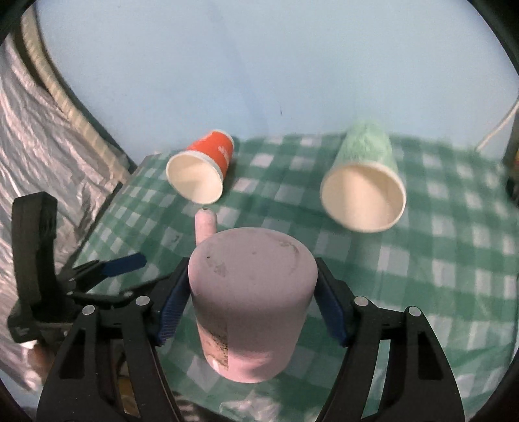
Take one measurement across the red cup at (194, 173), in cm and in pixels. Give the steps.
Real span ≈ 10.4 cm
Endpoints: (188, 199), (206, 134)
Span in pixels = sqrt((206 - 188)^2 + (199 - 134)^2) = 67 px
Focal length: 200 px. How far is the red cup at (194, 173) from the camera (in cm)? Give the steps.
Distance = focal length * real span / span in pixels = 200 * 10.4 / 67 = 31.0 cm
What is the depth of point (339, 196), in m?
0.194
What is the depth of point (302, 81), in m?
0.244
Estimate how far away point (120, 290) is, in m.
0.244
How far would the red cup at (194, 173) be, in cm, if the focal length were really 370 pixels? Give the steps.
Distance = focal length * real span / span in pixels = 370 * 10.4 / 67 = 57.4 cm
